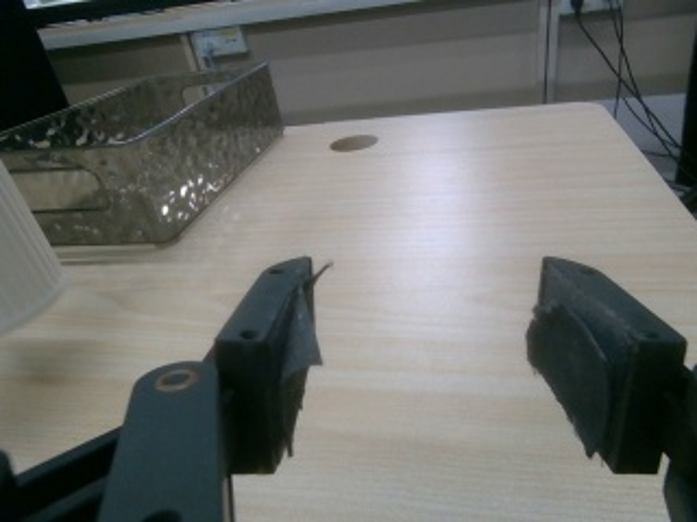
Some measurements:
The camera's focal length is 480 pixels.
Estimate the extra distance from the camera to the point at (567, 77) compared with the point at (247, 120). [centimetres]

~100.6 cm

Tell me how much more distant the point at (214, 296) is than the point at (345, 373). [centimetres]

~7.3 cm

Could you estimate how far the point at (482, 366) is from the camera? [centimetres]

~20.9 cm

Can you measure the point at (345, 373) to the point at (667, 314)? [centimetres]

~15.6 cm

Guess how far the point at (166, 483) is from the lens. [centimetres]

~5.2 cm

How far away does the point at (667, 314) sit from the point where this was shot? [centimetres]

~21.5 cm

